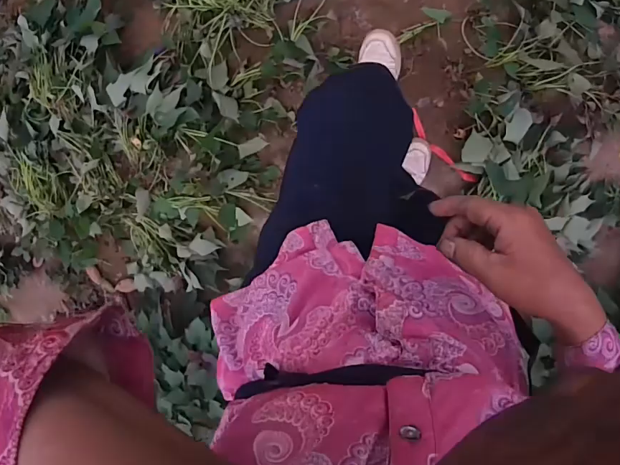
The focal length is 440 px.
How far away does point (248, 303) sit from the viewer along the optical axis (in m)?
0.455

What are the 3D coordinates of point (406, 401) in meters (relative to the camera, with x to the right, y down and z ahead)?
(0.058, 0.103, 0.250)

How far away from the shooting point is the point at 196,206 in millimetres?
1108

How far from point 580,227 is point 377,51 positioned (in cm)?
64.5

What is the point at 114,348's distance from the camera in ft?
0.563

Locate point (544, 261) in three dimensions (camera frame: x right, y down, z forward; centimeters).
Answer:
(16.4, 2.1, 27.8)

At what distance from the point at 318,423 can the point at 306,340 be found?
0.391ft

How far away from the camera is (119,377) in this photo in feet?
0.565

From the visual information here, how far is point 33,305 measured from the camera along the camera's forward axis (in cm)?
158.7

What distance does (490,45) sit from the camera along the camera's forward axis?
773 mm

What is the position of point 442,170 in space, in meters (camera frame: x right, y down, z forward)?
(0.329, -0.154, 1.053)

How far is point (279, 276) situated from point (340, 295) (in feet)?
0.256

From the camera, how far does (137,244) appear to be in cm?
130.3

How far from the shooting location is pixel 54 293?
1529mm

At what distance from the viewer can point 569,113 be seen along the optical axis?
894 mm
